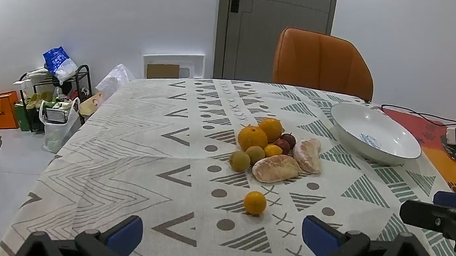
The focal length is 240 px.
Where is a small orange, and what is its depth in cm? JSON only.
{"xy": [254, 202], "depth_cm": 25.2}
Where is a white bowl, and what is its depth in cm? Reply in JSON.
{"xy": [376, 135], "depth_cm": 44.3}
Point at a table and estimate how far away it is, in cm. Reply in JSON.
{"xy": [128, 151], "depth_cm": 32.8}
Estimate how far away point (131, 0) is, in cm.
136.5
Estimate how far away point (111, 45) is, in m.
1.540
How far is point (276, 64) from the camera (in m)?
0.767
